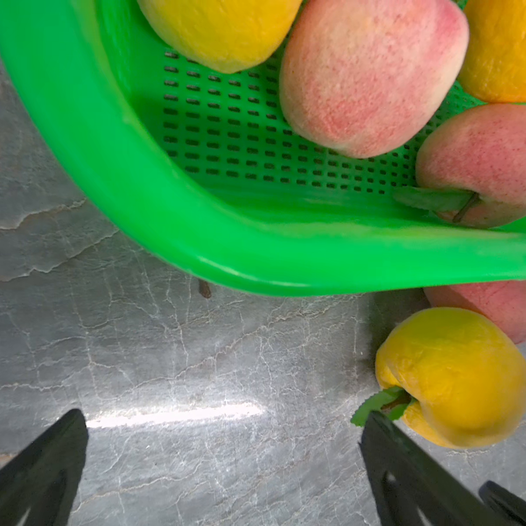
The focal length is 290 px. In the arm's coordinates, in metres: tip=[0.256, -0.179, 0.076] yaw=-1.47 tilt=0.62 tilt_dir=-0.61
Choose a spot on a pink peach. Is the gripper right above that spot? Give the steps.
Pink peach: at (503, 305)
Where the gripper would land: (167, 361)
Error right in the picture ≈ 0.192 m
Error up in the picture ≈ 0.024 m
Picture right, in the arm's axes = (cos(yaw), sin(yaw)) = (cos(-1.47), sin(-1.47)) = (0.101, -0.995)
Picture up, in the arm's axes = (-sin(yaw), cos(yaw)) = (0.995, 0.101)
Move = error right * picture right + error up * picture up = 0.192 * (0.101, -0.995) + 0.024 * (0.995, 0.101) = (0.043, -0.189) m
New position = tip + move = (0.256, -0.179) + (0.043, -0.189) = (0.299, -0.368) m
Length of the move = sqrt(0.043^2 + (-0.189)^2) = 0.194 m
Lined up (within 0.02 m)? 0.194 >= 0.02, so no
